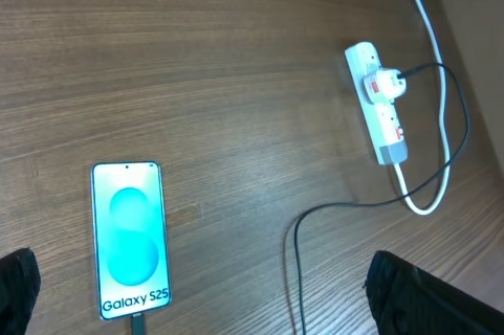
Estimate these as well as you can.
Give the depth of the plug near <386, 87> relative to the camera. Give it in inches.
20.2 in
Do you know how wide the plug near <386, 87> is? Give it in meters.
0.053 m
